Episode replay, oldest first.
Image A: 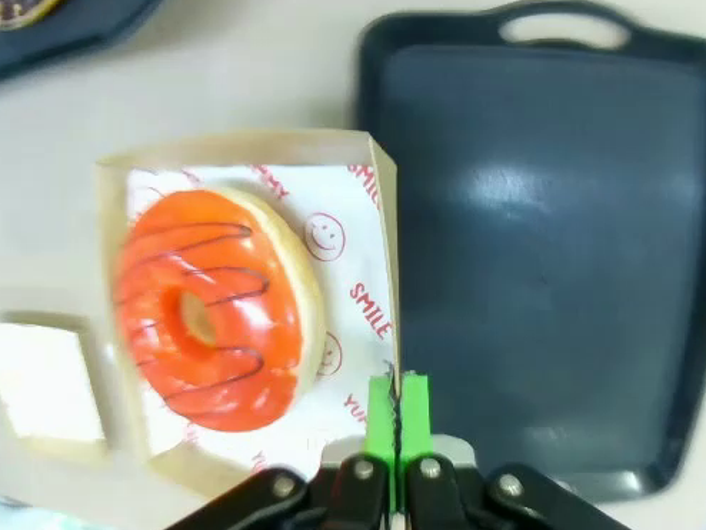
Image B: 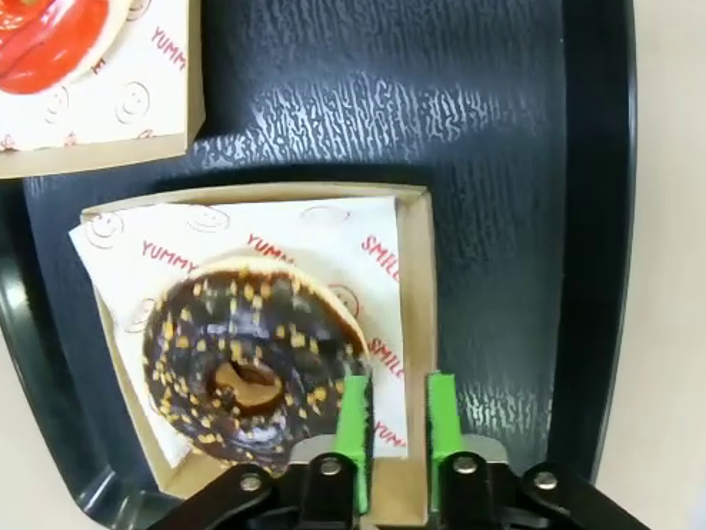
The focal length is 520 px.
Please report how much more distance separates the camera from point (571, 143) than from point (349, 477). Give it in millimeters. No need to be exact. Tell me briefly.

Around 83 mm, I think.

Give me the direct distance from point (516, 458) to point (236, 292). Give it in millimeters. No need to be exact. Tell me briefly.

That's roughly 164 mm.

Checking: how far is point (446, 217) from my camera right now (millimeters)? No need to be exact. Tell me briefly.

It's about 200 mm away.

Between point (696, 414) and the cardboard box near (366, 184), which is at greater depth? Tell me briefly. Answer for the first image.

Point (696, 414), by depth.

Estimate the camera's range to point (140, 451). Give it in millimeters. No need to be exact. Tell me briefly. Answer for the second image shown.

Roughly 267 mm.

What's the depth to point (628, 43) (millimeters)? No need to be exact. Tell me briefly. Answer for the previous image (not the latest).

Approximately 306 mm.

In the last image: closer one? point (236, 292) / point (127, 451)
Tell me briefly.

Point (236, 292) is the nearer one.

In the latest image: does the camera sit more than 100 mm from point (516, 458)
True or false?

true

